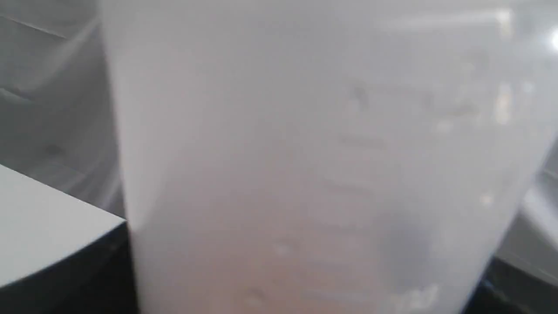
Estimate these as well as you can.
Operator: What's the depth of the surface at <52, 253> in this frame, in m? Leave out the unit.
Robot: 0.505
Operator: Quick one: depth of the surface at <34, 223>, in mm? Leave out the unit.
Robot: 541
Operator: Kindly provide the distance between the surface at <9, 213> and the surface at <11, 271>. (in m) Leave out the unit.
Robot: 0.111
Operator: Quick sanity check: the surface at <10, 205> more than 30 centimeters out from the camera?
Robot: Yes.
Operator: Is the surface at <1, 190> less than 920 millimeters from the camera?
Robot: Yes.
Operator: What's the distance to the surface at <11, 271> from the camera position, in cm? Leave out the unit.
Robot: 46.1
